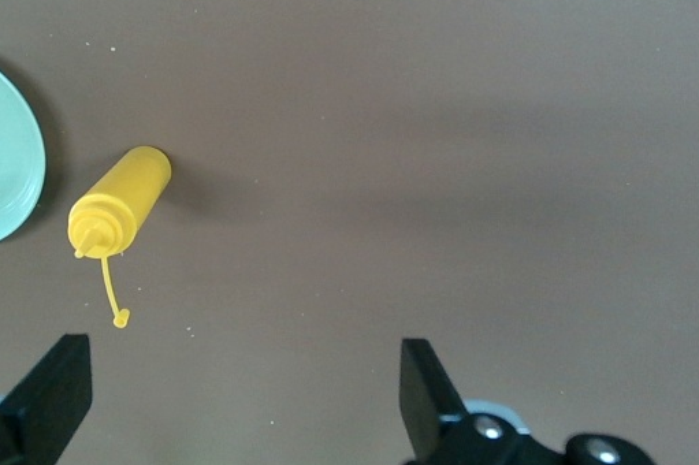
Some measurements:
### lateral offset of the yellow squeeze bottle at (x=107, y=216) from the gripper fingers?
Best guess: 0.110 m left.

### How far in the gripper's pointing direction does the yellow squeeze bottle at (x=107, y=216) lie beyond the fingertips?
About 0.201 m.

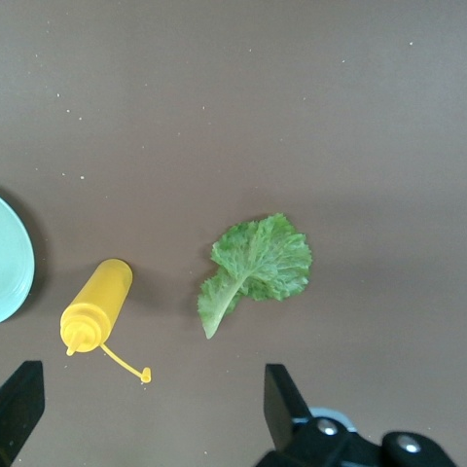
### lateral offset of the lettuce leaf at (x=263, y=257) from the gripper fingers?
Best guess: 0.111 m right.

### How far in the gripper's pointing direction does the lettuce leaf at (x=263, y=257) lie beyond the fingertips?
About 0.292 m.

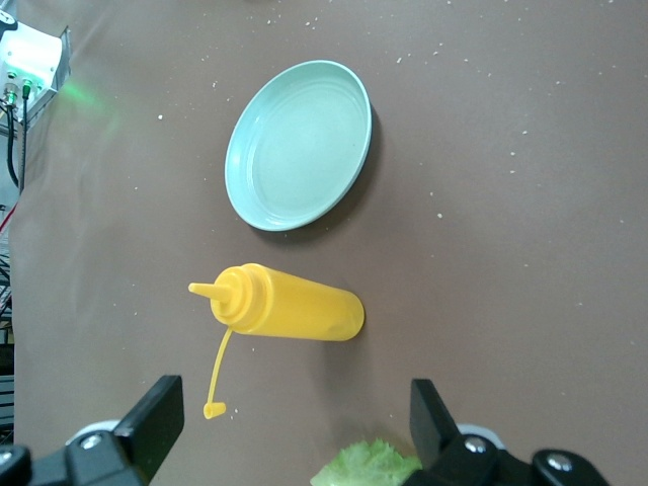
### lateral offset of the yellow squeeze bottle at (x=257, y=301) from the gripper fingers?
Best guess: 0.032 m left.

### How far in the gripper's pointing direction does the yellow squeeze bottle at (x=257, y=301) lie beyond the fingertips?
About 0.089 m.

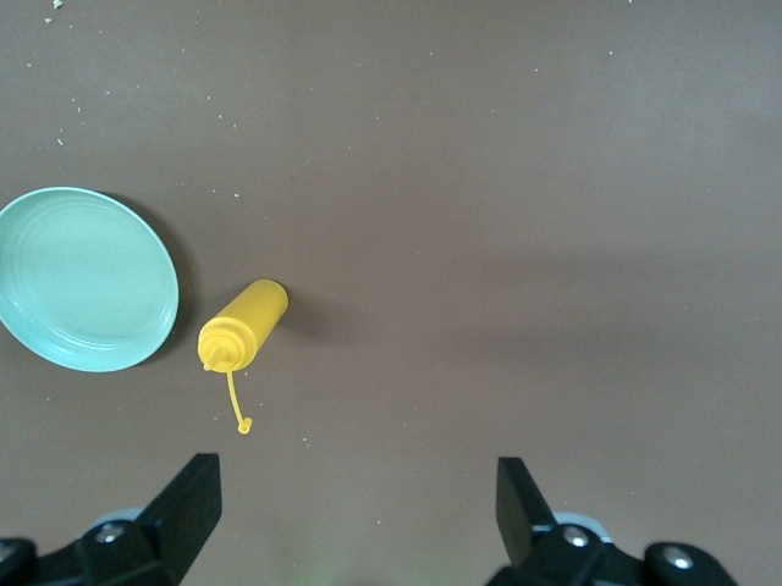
### lateral offset of the yellow squeeze bottle at (x=235, y=335) from the gripper fingers?
Best guess: 0.114 m left.

### How far in the gripper's pointing direction does the yellow squeeze bottle at (x=235, y=335) lie beyond the fingertips?
About 0.215 m.

